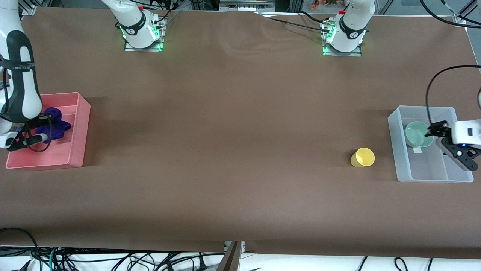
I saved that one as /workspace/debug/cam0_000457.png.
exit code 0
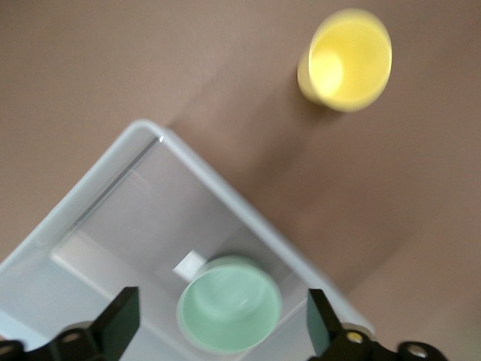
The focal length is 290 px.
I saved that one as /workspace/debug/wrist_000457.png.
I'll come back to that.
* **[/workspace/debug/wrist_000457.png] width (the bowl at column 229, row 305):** 0.116 metres
